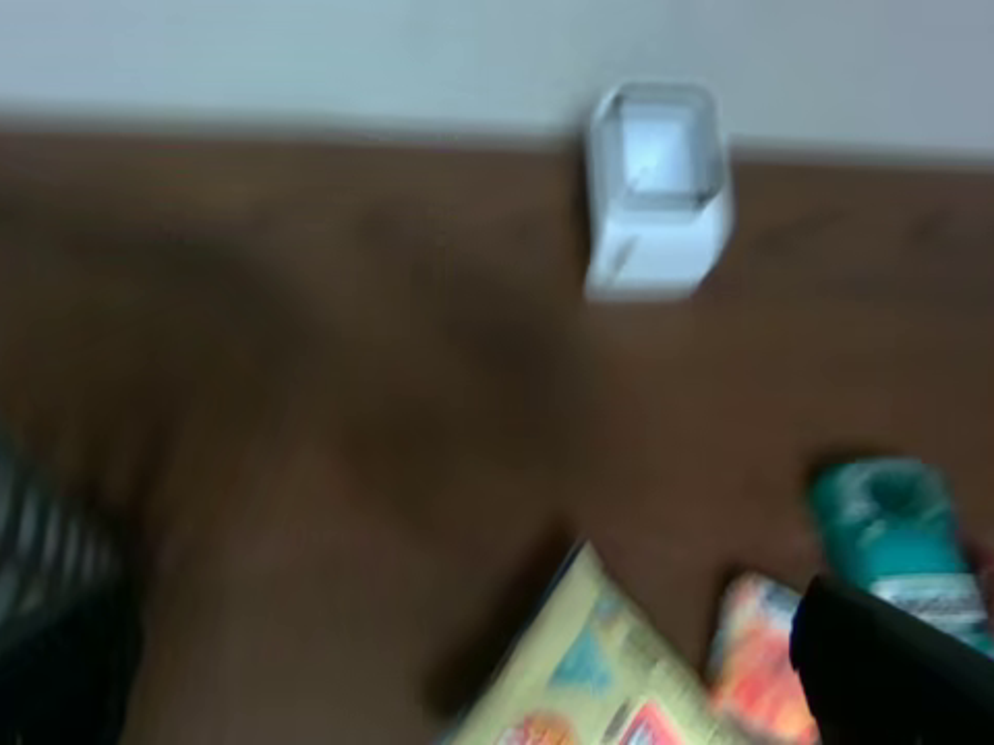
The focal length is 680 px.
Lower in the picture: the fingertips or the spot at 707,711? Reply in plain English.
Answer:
In the picture, the spot at 707,711 appears lower than the fingertips.
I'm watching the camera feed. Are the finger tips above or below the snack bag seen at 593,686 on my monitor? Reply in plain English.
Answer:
In the shot, the finger tips are above the snack bag seen at 593,686.
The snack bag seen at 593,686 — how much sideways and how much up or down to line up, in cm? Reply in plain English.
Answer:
I'd say 6.3 centimetres to the right and 20.5 centimetres down.
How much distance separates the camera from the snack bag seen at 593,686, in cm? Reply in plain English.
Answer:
Looks like 32.2 centimetres.
